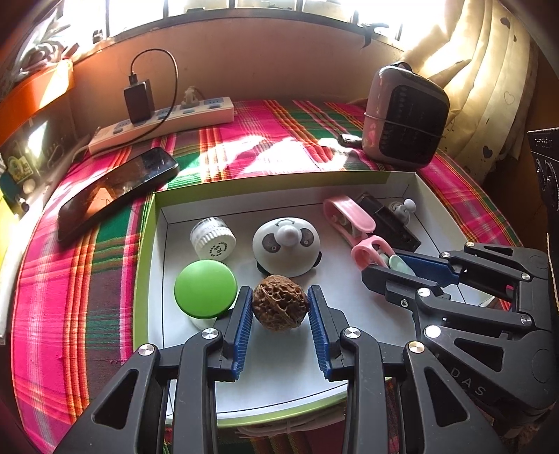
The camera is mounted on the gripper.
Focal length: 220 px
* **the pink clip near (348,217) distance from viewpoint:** 15 cm.
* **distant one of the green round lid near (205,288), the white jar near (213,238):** The white jar.
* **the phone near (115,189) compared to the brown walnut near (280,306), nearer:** The brown walnut.
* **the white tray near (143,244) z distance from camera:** 11 cm.
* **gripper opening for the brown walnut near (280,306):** 3 cm.
